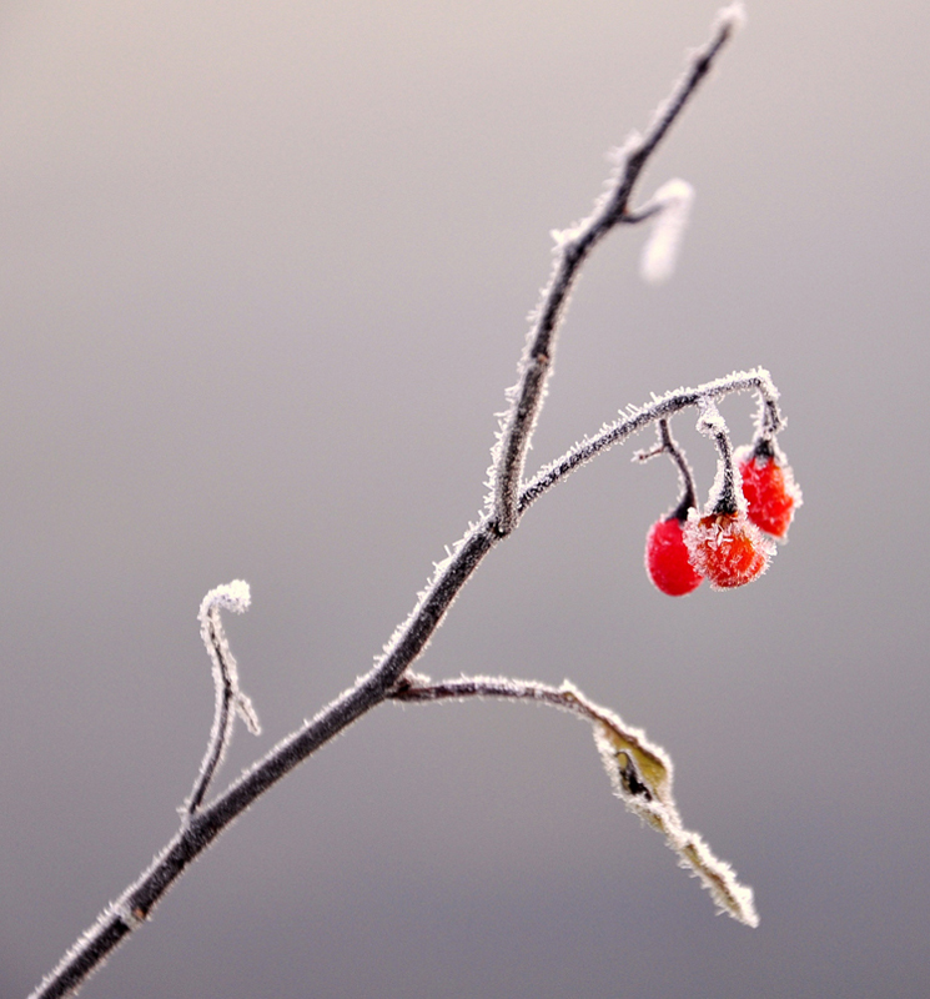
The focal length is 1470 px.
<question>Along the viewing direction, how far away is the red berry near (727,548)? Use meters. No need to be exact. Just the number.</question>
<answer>0.16</answer>
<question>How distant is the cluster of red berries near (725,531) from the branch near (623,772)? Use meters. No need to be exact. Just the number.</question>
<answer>0.03</answer>
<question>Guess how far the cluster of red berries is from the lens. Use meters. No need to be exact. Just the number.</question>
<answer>0.15</answer>
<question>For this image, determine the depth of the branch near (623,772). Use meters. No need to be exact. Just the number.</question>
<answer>0.16</answer>
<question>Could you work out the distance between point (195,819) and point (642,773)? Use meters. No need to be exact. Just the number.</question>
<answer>0.05</answer>
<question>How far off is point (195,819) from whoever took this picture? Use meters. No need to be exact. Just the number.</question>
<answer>0.15</answer>
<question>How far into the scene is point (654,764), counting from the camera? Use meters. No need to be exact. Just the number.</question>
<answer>0.16</answer>
